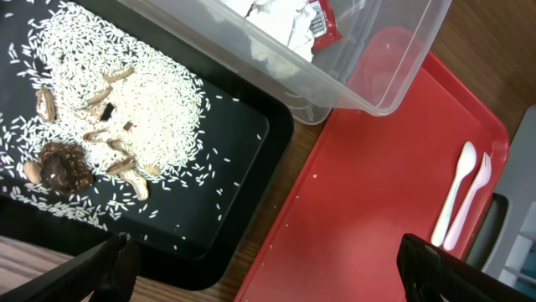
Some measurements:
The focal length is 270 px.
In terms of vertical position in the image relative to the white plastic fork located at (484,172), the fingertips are further down.
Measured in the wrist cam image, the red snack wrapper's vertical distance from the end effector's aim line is 0.059 m up.
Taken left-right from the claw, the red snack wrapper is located 0.062 m right.
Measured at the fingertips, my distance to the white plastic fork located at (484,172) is 0.443 m.
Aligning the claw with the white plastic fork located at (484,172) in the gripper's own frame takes 0.321 m right and 0.131 m down.
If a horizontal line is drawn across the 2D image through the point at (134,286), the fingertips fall above it.
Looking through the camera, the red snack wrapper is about 0.287 m away.
